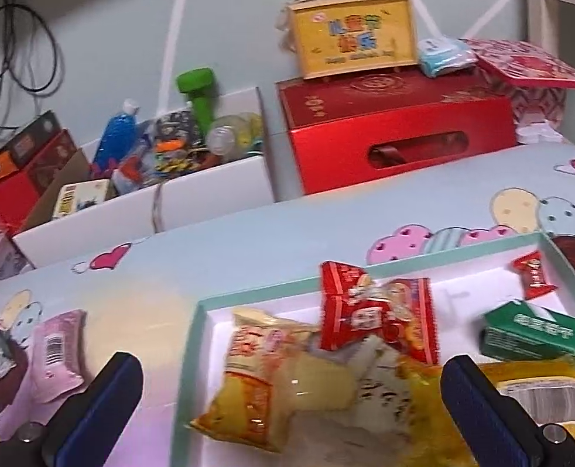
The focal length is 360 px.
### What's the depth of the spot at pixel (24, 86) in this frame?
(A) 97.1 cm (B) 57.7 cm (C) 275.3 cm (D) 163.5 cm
(B) 57.7 cm

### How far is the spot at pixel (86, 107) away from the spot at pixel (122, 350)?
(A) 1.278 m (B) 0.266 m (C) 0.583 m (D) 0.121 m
(C) 0.583 m

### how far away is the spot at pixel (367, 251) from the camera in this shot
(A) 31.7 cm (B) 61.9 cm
(A) 31.7 cm

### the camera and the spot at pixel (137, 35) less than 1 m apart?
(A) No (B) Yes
(B) Yes

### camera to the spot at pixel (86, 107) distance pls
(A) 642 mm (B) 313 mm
(A) 642 mm

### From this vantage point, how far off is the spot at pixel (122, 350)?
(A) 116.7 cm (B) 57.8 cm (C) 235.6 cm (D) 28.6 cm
(D) 28.6 cm

